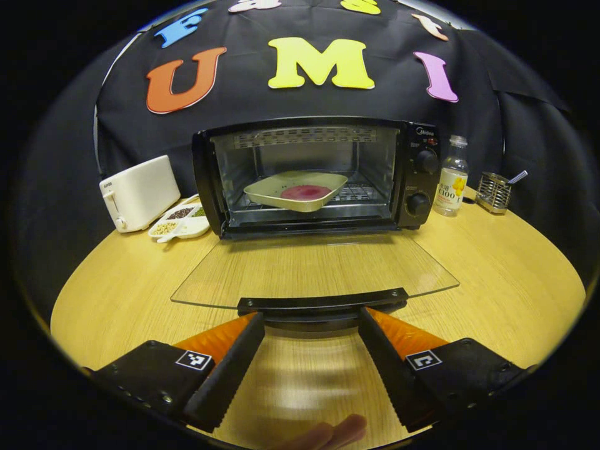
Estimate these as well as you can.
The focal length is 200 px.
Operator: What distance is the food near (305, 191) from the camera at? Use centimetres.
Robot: 32.7 cm.
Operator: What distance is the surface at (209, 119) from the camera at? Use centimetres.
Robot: 50.1 cm.
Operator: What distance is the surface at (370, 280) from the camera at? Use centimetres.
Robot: 22.7 cm.
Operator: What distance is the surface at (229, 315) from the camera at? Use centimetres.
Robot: 19.7 cm.
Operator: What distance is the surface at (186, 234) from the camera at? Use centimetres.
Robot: 34.3 cm.
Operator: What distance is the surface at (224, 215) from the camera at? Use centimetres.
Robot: 30.8 cm.
